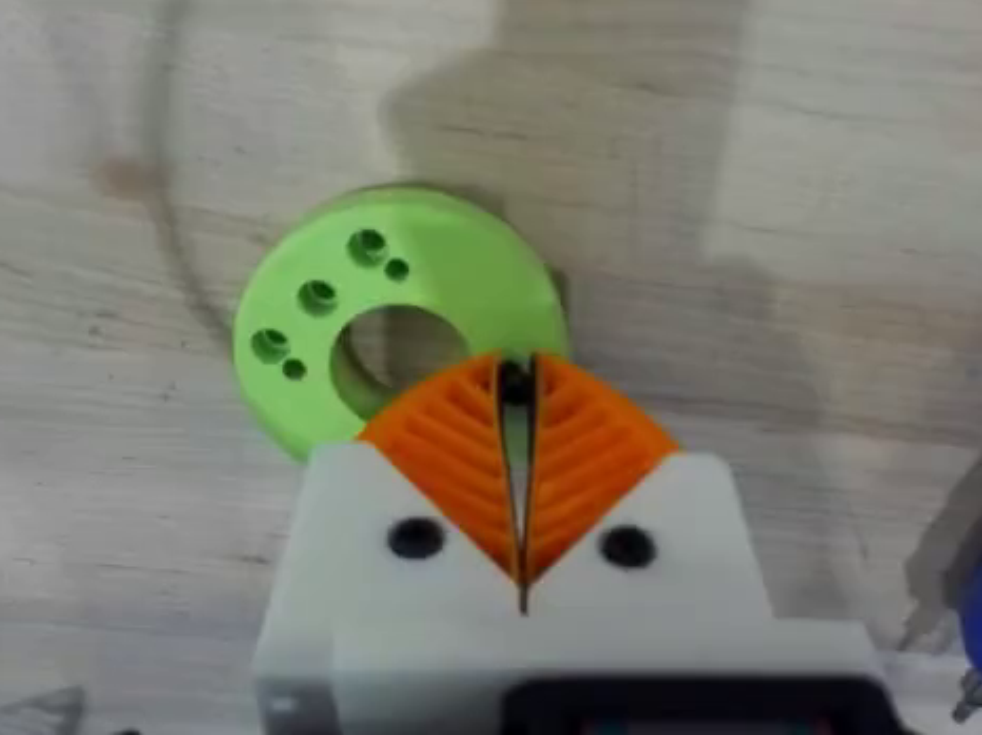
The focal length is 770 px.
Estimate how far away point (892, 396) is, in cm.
23.2
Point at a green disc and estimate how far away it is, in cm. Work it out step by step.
Position in the image: (397, 247)
Edges: (234, 361), (528, 247)
Size in the image = √((528 − 234)² + (361 − 247)²) = 315 px
Actual size ≈ 7.9 cm
Distance from the camera = focal length × actual size / size in the image = 770 × 7.9 / 315 = 19.3 cm
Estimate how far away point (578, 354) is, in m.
0.224
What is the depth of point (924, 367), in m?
0.228
